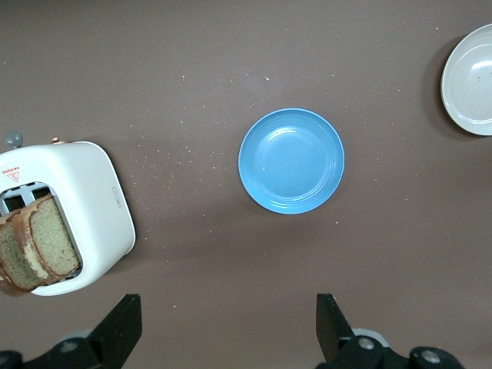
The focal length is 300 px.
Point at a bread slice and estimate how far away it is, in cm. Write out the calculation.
Pixel: (40, 231)
Edges: (29, 205), (59, 279)
Apparent size = √((59 − 29)² + (279 − 205)²) = 80 px
Actual size ≈ 10.3 cm
Distance from the camera = focal length × actual size ÷ apparent size = 300 × 10.3 ÷ 80 = 38.6 cm
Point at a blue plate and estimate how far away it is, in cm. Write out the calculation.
Pixel: (290, 153)
Edges: (238, 161), (344, 161)
Apparent size = 344 − 238 = 106 px
Actual size ≈ 19.7 cm
Distance from the camera = focal length × actual size ÷ apparent size = 300 × 19.7 ÷ 106 = 55.8 cm
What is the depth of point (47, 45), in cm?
53.2
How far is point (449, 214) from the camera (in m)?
0.604
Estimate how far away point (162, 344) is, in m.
0.636
